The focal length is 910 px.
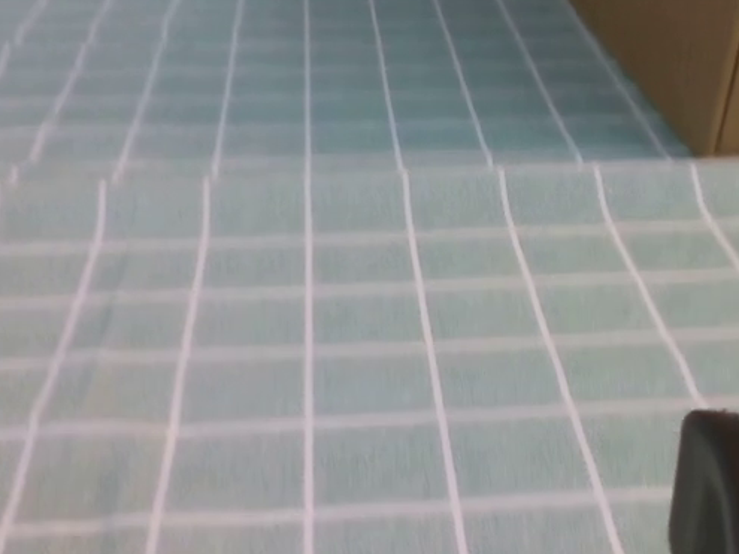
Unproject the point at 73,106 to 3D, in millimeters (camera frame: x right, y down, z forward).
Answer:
(-176, -102, 557)

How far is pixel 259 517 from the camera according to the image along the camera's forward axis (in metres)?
0.298

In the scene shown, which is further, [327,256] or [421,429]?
[327,256]

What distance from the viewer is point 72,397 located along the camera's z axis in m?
0.347

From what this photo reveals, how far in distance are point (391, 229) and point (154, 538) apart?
197mm

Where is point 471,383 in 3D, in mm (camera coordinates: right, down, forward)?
(39, 41, 348)

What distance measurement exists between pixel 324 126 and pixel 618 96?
0.183m

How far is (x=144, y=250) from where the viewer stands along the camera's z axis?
0.428 metres

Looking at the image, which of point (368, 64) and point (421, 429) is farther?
point (368, 64)

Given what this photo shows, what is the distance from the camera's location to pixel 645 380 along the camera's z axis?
13.67 inches

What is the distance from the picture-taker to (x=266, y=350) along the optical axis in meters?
0.367

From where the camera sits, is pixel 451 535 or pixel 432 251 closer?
pixel 451 535

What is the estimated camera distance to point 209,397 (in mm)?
345

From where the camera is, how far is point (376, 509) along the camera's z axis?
299mm

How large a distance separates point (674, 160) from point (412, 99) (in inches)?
6.38

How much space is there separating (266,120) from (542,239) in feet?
0.638

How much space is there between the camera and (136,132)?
0.528m

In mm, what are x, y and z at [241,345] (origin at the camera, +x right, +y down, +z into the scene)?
(-52, 28, 370)

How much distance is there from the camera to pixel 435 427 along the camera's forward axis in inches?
12.95

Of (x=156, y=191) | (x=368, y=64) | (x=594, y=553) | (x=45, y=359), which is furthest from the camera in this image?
(x=368, y=64)

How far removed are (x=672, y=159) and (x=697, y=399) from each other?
0.193m

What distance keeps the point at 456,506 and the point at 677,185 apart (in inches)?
9.23

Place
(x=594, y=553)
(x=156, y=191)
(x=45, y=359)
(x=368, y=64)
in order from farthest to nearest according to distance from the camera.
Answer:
(x=368, y=64) > (x=156, y=191) > (x=45, y=359) > (x=594, y=553)
